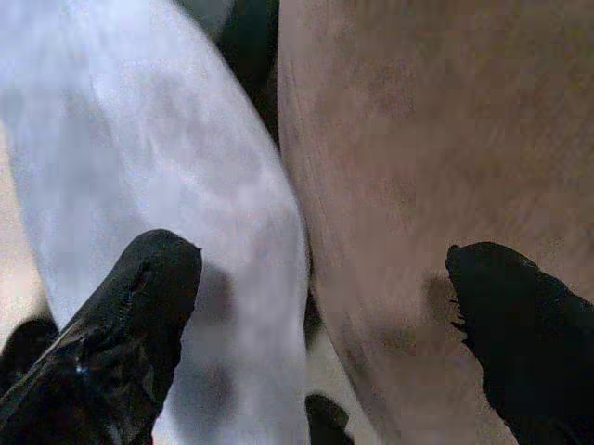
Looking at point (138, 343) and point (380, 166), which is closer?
point (138, 343)

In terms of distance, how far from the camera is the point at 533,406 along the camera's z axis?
0.226 ft

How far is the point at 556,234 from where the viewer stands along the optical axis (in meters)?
0.131

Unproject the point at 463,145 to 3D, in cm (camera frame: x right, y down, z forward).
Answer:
(6.3, -2.9, 14.5)

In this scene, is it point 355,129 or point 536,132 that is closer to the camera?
point 536,132

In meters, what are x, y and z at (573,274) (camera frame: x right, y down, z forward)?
(0.093, 0.018, 0.128)

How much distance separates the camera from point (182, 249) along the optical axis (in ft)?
0.254

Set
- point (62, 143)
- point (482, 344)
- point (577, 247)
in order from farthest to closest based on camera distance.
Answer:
point (62, 143) → point (577, 247) → point (482, 344)

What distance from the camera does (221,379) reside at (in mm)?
117

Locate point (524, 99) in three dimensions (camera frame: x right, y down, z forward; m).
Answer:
(0.083, -0.045, 0.138)

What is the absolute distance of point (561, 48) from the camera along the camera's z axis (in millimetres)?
135

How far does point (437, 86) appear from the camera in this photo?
0.149 metres

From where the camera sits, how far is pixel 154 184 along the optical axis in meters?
0.146

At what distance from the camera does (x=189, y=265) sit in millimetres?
81

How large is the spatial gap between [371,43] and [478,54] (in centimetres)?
4.4

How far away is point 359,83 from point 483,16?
0.052 m

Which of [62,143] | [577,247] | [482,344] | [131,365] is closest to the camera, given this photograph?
[131,365]

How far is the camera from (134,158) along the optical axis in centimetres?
14.9

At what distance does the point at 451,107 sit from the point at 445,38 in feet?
0.090

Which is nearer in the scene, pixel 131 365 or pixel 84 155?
pixel 131 365

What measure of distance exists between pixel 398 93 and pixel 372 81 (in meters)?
0.013

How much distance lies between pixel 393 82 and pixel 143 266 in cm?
12.9
